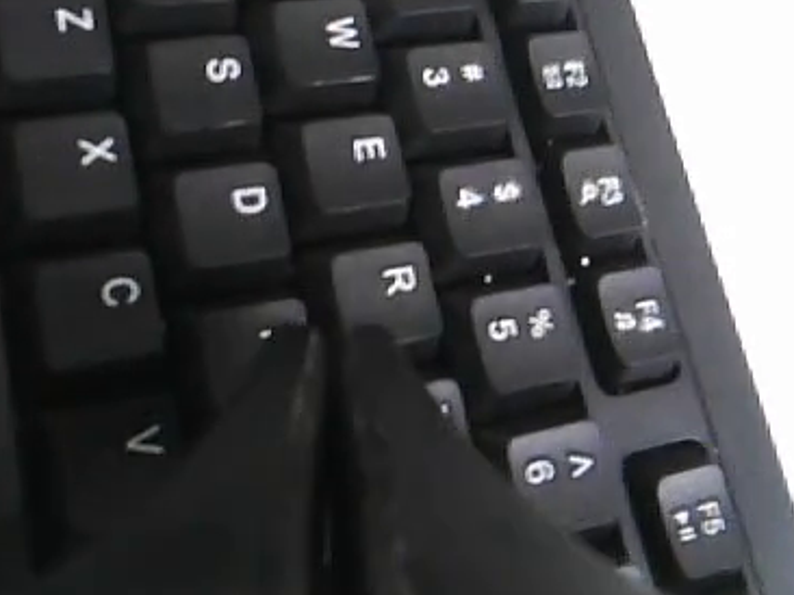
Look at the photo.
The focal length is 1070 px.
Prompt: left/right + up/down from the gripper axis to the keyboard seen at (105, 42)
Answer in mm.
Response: Left 30 mm, up 37 mm.

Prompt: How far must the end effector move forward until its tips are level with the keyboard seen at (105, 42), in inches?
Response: Approx. 1.7 in.

